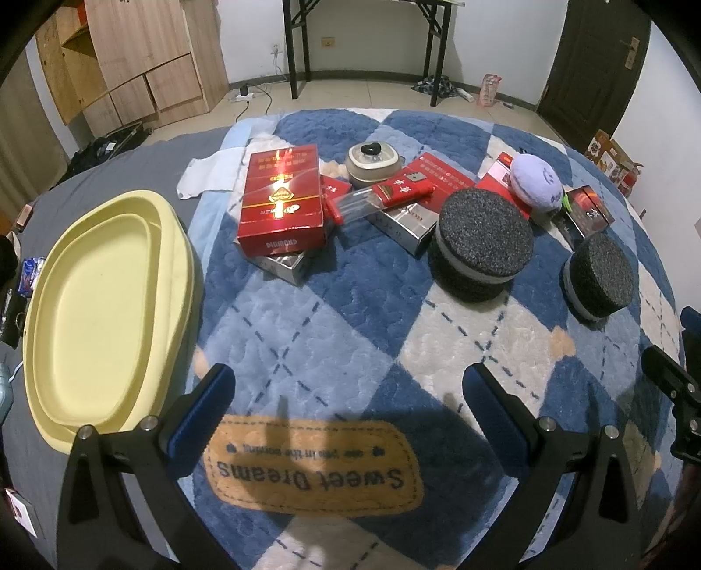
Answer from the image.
[request] depth of the silver box at (285,268)
Round it.
[reply] 18 cm
[request] i need the depth for the large red box at (281,202)
Round it.
[reply] 17 cm
[request] What distance separates the small lidded pot at (373,160) from the camera? Round it.
[reply] 21 cm
[request] Distance of the spot at pixel (494,152) from the lens? Round it.
[reply] 26 cm
[request] depth from camera for the red carton at (447,177)
Round it.
[reply] 21 cm
[request] Which is more close to camera, the spot at pixel (210,249) or the spot at pixel (283,389)?
[reply] The spot at pixel (283,389)
